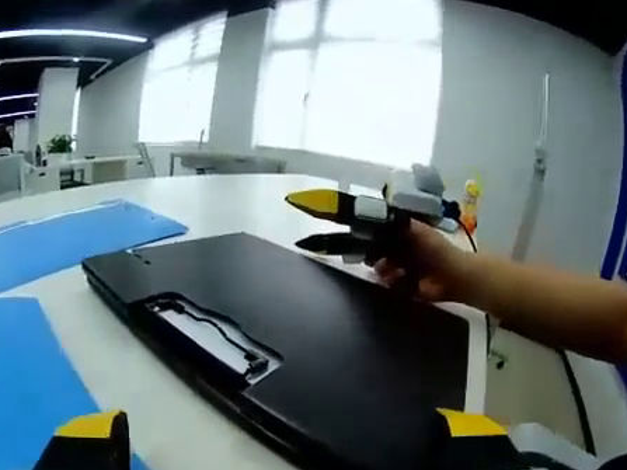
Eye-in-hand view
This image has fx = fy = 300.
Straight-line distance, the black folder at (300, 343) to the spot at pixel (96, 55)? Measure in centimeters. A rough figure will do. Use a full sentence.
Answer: As the crow flies, the black folder at (300, 343) to the spot at pixel (96, 55) is 617 cm.
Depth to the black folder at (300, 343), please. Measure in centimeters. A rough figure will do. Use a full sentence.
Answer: The black folder at (300, 343) sits 18 cm from the camera.
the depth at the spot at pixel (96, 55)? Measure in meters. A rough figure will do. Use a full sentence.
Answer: The distance from the camera to the spot at pixel (96, 55) is 3.57 m.
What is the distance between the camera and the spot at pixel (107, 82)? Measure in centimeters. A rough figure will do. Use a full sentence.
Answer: From the viewpoint of this photo, the spot at pixel (107, 82) is 430 cm away.
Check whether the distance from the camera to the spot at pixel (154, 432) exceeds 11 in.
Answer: No.
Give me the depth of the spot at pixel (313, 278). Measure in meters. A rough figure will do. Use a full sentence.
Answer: From where the picture was taken, the spot at pixel (313, 278) is about 0.30 m away.
